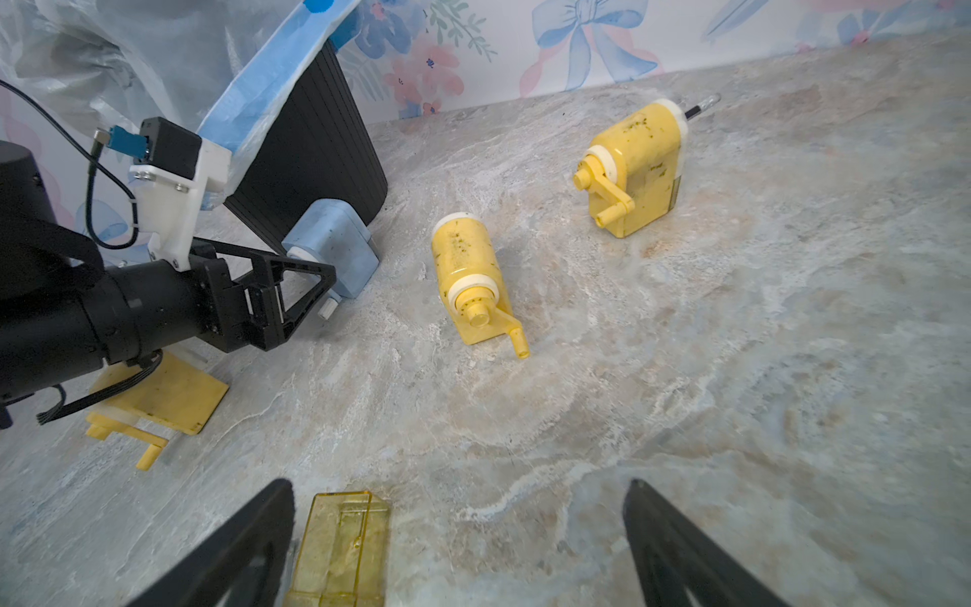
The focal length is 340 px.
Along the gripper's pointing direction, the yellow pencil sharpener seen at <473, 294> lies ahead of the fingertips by 14.2 cm.
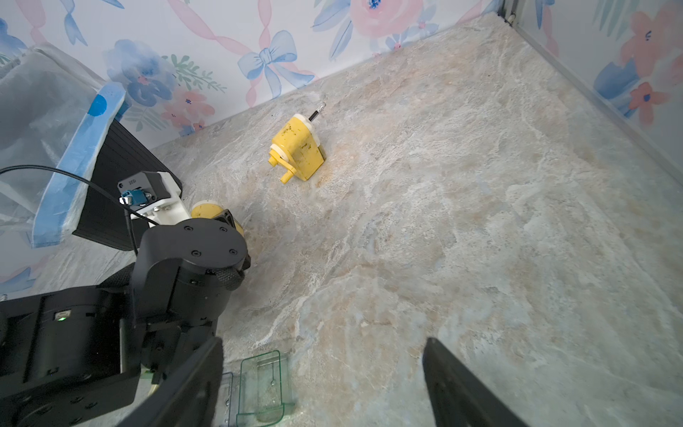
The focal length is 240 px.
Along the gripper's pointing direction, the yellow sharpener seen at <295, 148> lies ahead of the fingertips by 31.0 cm.
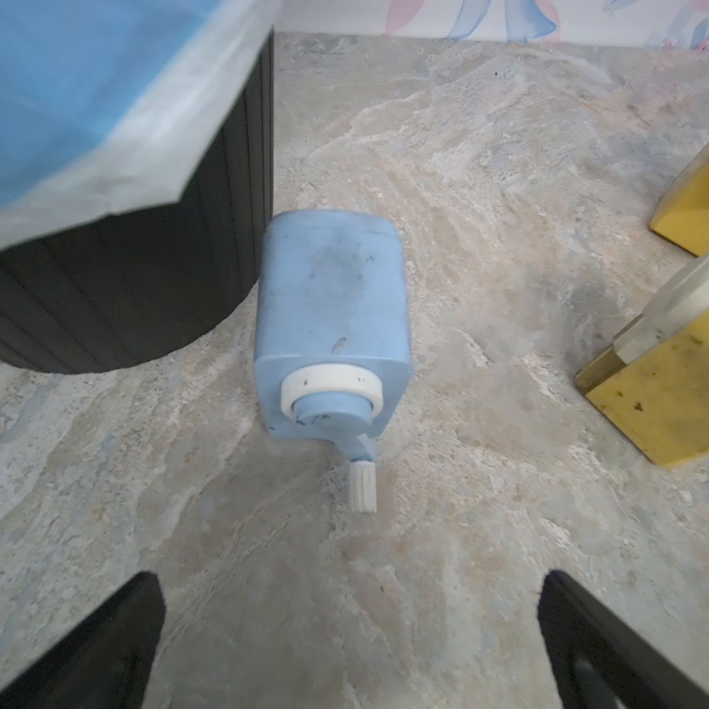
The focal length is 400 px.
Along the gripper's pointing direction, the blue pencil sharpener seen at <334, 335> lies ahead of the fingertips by 5.4 cm.
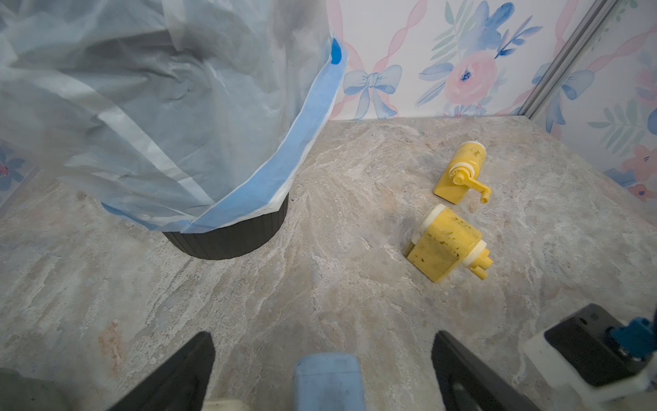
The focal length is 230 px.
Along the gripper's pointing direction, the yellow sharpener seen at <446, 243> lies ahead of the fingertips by 16.4 cm.
